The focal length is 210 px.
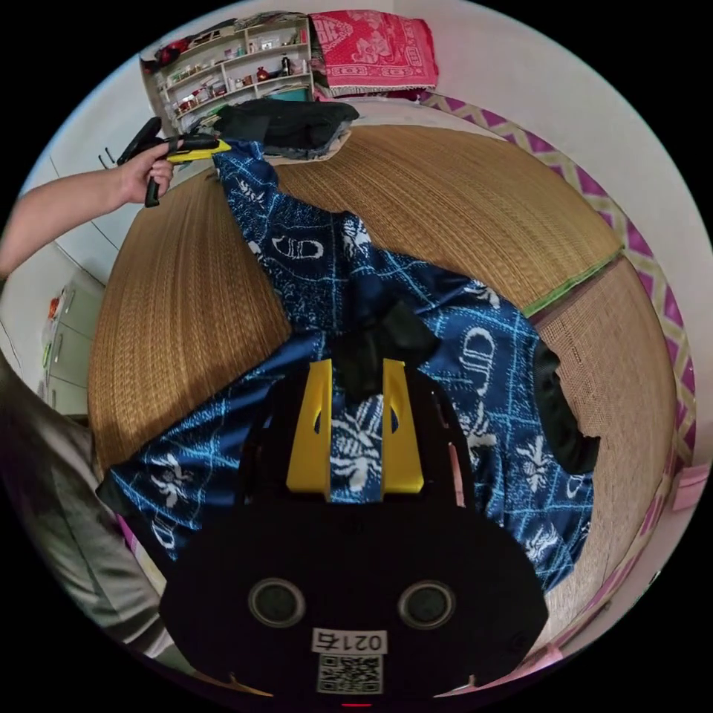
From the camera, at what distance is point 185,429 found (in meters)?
0.196

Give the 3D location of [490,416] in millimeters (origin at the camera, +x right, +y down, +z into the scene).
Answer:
(149, 60, 207)

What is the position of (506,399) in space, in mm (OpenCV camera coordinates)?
(175, 42, 211)

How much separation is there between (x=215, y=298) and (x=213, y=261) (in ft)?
0.285

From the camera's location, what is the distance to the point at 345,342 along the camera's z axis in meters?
0.217

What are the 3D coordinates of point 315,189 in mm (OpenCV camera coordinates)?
(-86, -339, 322)

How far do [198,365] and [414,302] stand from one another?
0.281 metres

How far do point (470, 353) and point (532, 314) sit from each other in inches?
5.76

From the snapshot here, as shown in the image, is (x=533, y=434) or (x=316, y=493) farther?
(x=533, y=434)

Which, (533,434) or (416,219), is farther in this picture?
(416,219)

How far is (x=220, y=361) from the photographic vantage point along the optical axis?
0.223 metres

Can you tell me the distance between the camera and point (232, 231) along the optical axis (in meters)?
0.291

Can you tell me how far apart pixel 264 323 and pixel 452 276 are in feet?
0.820

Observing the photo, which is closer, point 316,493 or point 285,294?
point 316,493

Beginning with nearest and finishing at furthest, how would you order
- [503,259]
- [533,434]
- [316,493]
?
1. [316,493]
2. [533,434]
3. [503,259]

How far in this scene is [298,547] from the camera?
38 mm

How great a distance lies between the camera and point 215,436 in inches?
7.71

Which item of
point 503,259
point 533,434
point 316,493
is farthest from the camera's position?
point 503,259

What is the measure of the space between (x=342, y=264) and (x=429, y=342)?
0.483 feet

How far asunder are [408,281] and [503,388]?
17.5 centimetres

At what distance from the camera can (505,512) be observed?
17.7 centimetres

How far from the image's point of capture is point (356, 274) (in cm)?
23.9

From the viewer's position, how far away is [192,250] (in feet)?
0.928
